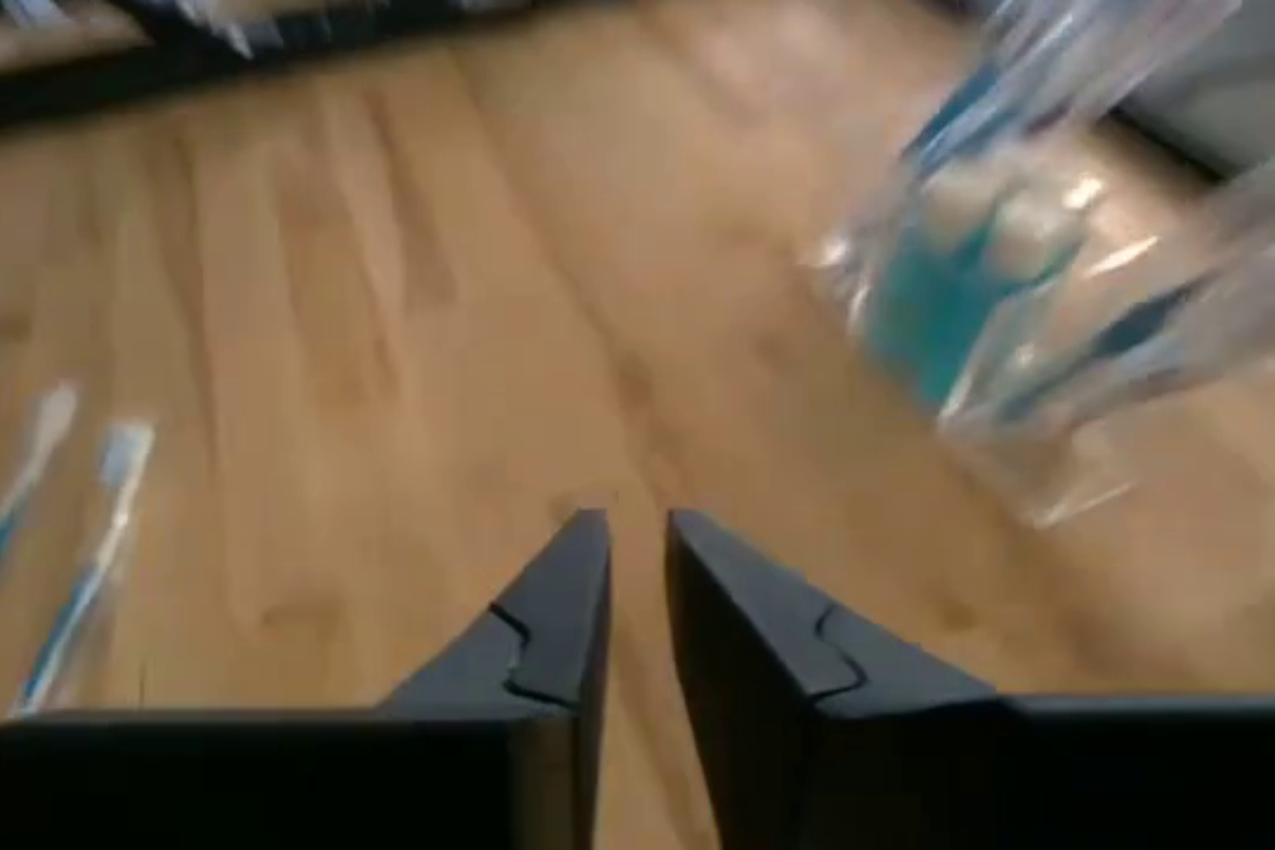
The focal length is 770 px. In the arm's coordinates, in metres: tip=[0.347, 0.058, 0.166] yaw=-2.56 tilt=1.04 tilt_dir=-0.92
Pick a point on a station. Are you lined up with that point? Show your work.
Station: at (1007, 282)
Spot straight below the gripper: (669, 813)
Error right in the picture ≈ 0.138 m
Error up in the picture ≈ 0.162 m
Picture right, in the arm's axes = (cos(yaw), sin(yaw)) = (cos(-2.56), sin(-2.56)) = (-0.836, -0.549)
Picture up, in the arm's axes = (-sin(yaw), cos(yaw)) = (0.549, -0.836)
Move = error right × picture right + error up × picture up = 0.138 × (-0.836, -0.549) + 0.162 × (0.549, -0.836) = (-0.026, -0.211) m
Target = tip + move = (0.347, 0.058) + (-0.026, -0.211) = (0.321, -0.153) m
Distance to move = √((-0.026)² + (-0.211)²) = 0.213 m
Lined up (within 0.02 m)? 0.213 ≥ 0.02, so no
